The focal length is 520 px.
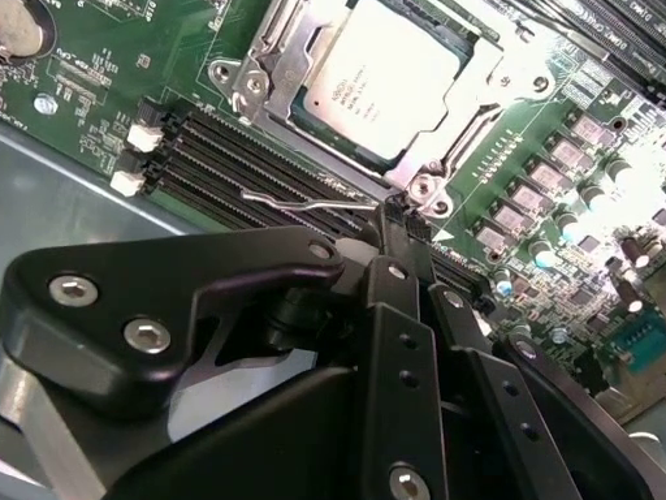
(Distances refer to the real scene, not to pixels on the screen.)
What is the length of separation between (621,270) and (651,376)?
0.158 ft

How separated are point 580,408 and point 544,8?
0.124 metres

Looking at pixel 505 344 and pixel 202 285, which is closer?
pixel 202 285

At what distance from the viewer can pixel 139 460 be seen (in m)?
0.065

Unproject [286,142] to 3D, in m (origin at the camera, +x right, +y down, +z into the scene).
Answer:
(-0.017, -0.040, 0.193)

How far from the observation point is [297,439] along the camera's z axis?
0.236 feet

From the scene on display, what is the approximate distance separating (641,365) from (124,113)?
0.235 m

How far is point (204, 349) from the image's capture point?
0.305 feet

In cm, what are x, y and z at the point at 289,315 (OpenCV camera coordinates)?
(-0.9, 1.4, 10.7)

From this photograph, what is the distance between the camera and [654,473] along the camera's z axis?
88 mm

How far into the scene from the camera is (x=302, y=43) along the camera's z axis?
168 millimetres

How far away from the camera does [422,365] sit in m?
0.088

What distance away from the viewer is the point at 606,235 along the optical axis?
0.651 feet

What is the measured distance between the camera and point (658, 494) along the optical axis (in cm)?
8.3

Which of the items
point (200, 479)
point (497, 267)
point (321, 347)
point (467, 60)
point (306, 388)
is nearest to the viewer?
point (200, 479)

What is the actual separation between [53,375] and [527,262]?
183 mm

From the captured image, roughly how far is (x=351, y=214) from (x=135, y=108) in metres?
0.089

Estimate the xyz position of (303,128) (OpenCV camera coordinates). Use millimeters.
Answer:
(-10, -44, 190)

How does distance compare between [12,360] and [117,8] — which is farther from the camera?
[117,8]

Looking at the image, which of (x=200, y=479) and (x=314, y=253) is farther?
(x=314, y=253)

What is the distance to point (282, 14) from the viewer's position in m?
0.165

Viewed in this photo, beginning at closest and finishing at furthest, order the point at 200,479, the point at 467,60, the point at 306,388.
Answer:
the point at 200,479 < the point at 306,388 < the point at 467,60

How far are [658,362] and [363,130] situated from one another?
0.518 feet
